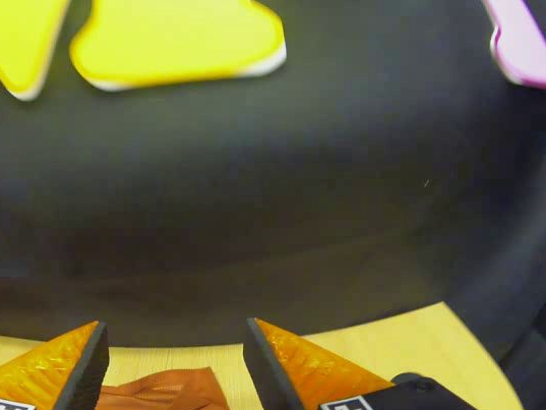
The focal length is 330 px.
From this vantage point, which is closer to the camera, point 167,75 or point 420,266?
point 167,75

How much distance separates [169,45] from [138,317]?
312mm

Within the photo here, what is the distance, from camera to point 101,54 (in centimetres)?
19.5

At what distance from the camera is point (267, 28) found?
8.58 inches

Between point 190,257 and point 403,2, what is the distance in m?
0.346

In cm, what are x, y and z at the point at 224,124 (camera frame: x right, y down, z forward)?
(-3.5, -6.9, 24.1)

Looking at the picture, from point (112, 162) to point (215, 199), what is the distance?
3.59 inches

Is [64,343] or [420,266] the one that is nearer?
[64,343]

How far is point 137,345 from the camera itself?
1.146 feet

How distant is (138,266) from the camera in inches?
11.24

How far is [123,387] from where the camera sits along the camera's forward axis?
0.923ft

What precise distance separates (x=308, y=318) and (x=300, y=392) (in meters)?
0.304

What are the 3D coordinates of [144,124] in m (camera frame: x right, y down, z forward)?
(-0.094, -0.070, 0.226)

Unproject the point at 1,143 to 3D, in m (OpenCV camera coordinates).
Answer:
(-0.222, -0.059, 0.200)

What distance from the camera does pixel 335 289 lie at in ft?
1.173

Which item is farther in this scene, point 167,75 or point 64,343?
point 167,75

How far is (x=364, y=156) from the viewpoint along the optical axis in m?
0.282

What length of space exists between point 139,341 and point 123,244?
6.70 inches

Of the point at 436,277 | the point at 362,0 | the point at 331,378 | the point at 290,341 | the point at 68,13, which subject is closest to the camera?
the point at 331,378

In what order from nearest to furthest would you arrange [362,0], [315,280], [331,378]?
1. [331,378]
2. [362,0]
3. [315,280]

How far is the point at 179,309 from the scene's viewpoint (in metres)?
0.327

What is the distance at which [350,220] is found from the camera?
0.312 meters

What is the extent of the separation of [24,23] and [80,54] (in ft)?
0.219
